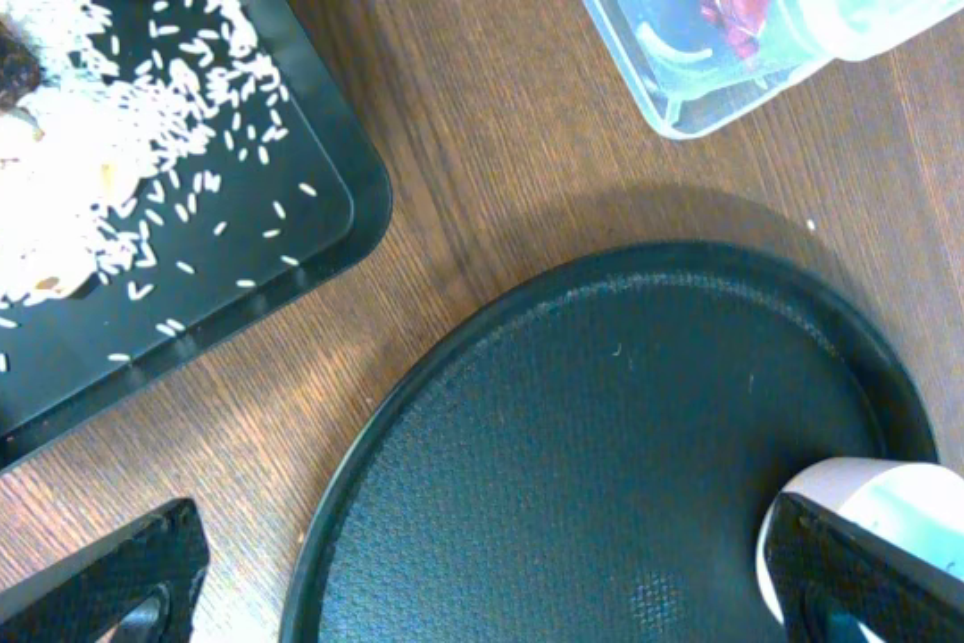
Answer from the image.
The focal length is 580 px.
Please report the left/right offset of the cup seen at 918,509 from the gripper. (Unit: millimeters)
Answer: 207 mm to the right.
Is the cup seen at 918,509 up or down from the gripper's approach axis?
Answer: Down.
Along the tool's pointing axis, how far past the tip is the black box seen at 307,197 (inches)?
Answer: 6.1 in.
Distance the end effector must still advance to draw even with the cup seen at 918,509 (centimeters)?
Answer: 14.0 cm.
